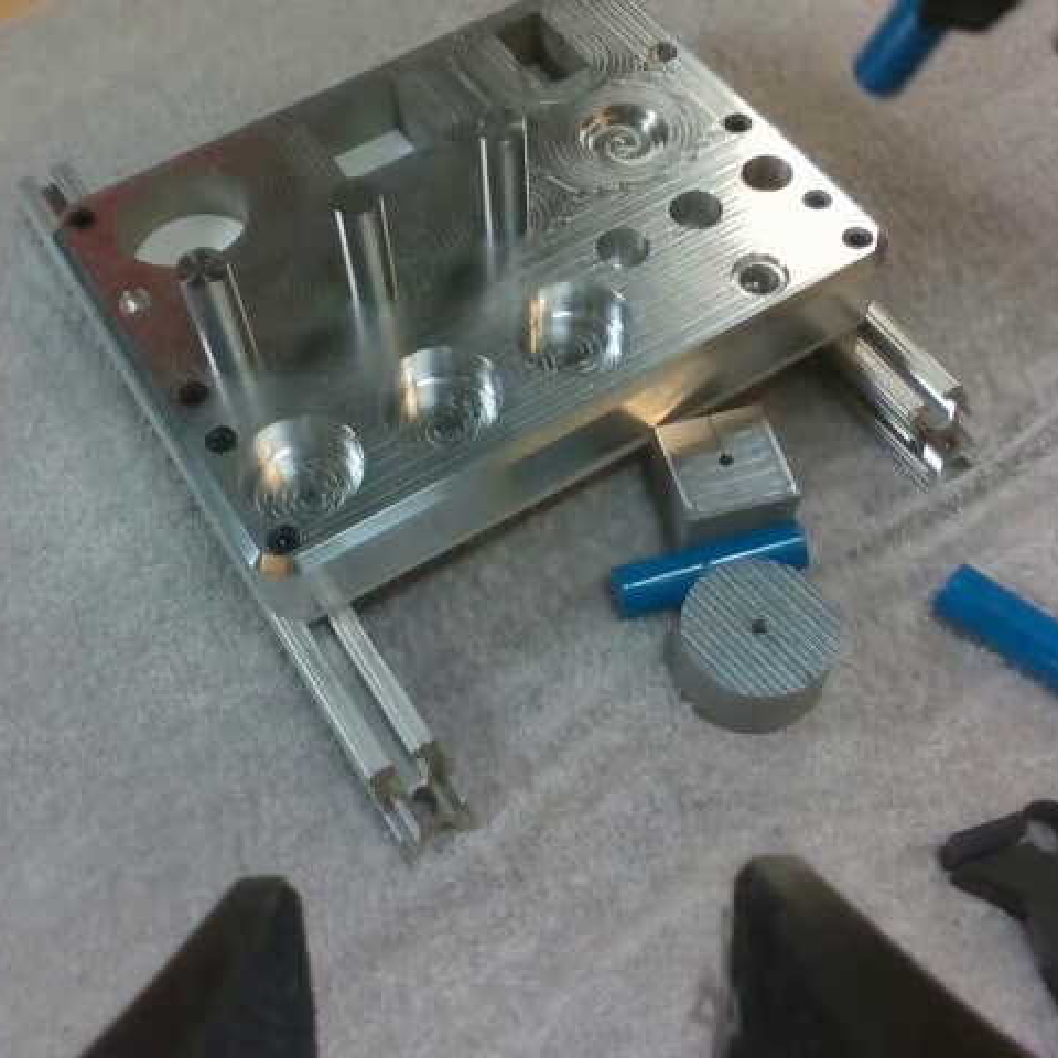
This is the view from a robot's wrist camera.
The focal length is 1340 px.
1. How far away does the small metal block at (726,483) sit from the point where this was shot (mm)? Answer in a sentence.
The camera is separated from the small metal block at (726,483) by 451 millimetres.
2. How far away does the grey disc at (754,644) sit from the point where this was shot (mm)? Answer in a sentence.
The camera is separated from the grey disc at (754,644) by 421 millimetres.
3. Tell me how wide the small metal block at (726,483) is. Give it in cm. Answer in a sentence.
The small metal block at (726,483) has a width of 4.3 centimetres.
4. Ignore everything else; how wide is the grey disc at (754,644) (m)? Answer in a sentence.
Edge to edge, the grey disc at (754,644) spans 0.047 metres.
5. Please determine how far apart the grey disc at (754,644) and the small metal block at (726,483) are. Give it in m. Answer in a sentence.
The grey disc at (754,644) and the small metal block at (726,483) are 0.060 metres apart.
